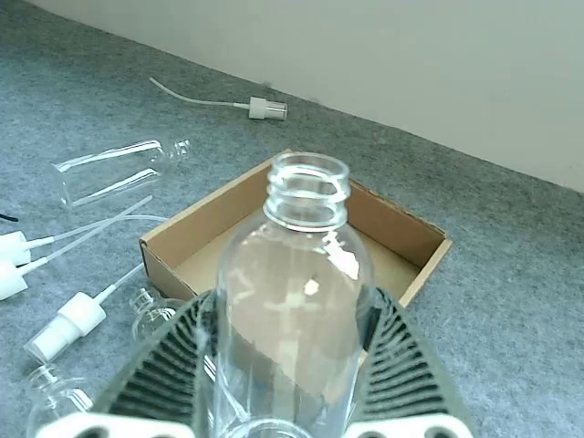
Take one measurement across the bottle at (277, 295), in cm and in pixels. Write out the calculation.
Physical span ≈ 4.2 cm
Opposite edges: (218, 294), (372, 298)
Apparent span = √((372 − 218)² + (298 − 294)²) = 154 px
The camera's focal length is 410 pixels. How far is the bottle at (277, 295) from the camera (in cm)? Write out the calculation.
Depth = focal length × physical span ÷ apparent span = 410 × 4.2 ÷ 154 = 11.2 cm
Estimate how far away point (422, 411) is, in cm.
8.1
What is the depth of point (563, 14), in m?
0.35
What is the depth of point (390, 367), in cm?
9.3
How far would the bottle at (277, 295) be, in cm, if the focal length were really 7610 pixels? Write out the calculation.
Depth = focal length × physical span ÷ apparent span = 7610 × 4.2 ÷ 154 = 207.5 cm
